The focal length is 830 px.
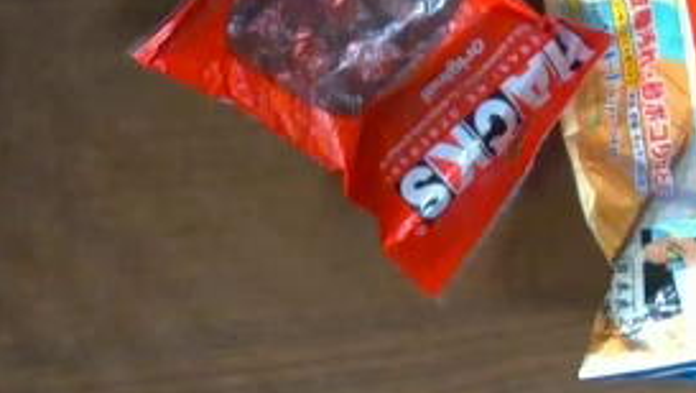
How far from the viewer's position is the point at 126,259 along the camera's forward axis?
36.3 cm

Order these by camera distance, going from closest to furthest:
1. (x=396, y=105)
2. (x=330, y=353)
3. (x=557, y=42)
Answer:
(x=557, y=42) → (x=396, y=105) → (x=330, y=353)

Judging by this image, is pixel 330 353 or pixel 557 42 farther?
pixel 330 353

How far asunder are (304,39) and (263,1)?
0.80 inches

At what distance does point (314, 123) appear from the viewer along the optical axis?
320 mm

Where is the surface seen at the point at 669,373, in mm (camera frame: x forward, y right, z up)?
(279, 115, -63)

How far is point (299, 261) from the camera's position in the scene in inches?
13.63

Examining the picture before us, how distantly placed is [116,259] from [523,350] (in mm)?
171

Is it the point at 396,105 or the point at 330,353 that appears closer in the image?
the point at 396,105

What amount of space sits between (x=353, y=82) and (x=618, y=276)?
0.394 feet

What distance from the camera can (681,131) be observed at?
27.6cm

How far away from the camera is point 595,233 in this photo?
29.3 centimetres

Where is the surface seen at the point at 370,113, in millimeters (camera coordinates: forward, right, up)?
(318, 10, 31)

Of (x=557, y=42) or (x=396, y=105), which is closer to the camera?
(x=557, y=42)

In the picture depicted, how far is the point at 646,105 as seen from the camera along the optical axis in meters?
0.284

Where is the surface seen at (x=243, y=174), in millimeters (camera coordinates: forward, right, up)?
(354, -40, 8)

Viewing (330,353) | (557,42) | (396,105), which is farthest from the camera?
(330,353)

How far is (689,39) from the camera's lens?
28.2cm

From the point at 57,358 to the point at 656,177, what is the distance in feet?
0.830

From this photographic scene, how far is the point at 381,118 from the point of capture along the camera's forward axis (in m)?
0.316

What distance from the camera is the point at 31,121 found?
0.375m

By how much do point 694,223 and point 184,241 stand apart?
204 mm
